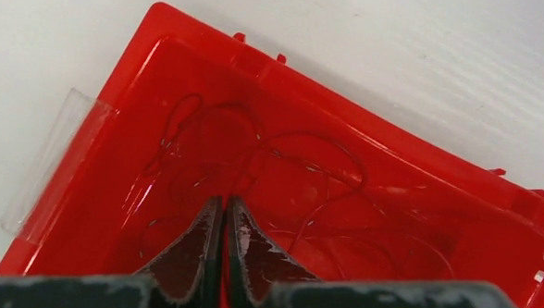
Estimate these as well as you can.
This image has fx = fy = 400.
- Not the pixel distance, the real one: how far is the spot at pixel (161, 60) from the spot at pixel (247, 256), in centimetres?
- They're about 7 cm apart.
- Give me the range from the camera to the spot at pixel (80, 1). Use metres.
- Roughly 0.19 m from the viewpoint.
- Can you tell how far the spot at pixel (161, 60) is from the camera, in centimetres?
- 12 cm or so.
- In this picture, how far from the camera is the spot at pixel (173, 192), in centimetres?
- It's roughly 18 cm from the lens.
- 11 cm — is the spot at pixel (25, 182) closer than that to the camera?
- No.
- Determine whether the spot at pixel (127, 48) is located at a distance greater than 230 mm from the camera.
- No.
